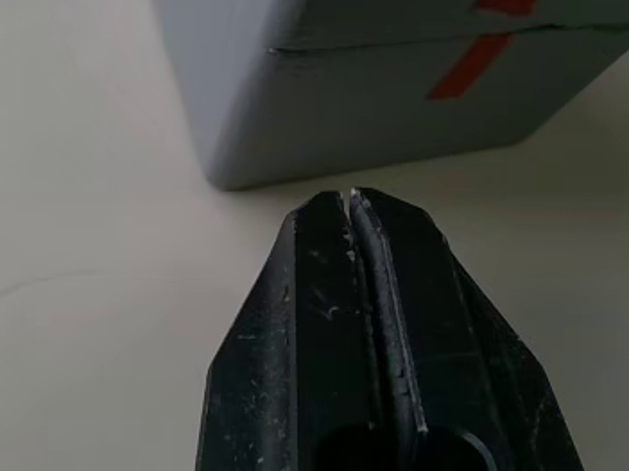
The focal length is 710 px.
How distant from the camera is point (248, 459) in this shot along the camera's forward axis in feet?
0.192

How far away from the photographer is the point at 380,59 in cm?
10.3

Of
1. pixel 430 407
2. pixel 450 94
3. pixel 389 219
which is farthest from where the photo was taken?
pixel 450 94

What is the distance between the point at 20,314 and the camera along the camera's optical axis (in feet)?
0.367

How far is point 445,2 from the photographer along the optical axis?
0.312 feet

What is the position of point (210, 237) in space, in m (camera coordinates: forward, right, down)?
(0.128, -0.019, 0.000)

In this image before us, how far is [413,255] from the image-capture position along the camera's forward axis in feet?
0.256

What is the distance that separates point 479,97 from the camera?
0.128m

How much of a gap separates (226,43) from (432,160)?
0.058 meters

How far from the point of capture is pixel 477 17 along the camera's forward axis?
0.102 m

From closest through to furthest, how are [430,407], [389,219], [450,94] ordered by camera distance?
[430,407] < [389,219] < [450,94]

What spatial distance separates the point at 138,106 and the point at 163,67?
0.036ft

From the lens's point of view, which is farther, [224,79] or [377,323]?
[224,79]

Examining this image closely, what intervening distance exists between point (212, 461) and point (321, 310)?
17 mm

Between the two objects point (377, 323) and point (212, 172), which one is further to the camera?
point (212, 172)

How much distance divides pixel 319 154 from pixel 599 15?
0.051 metres

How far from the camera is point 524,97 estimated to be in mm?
133

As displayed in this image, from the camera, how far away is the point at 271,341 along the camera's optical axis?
6.7 cm

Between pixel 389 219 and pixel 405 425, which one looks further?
pixel 389 219

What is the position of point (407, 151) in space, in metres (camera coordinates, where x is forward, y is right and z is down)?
(0.137, 0.018, -0.016)

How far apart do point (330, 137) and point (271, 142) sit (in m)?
0.011

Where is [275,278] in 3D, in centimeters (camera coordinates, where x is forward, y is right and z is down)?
(7.8, -0.4, 0.5)

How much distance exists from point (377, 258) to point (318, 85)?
36 mm
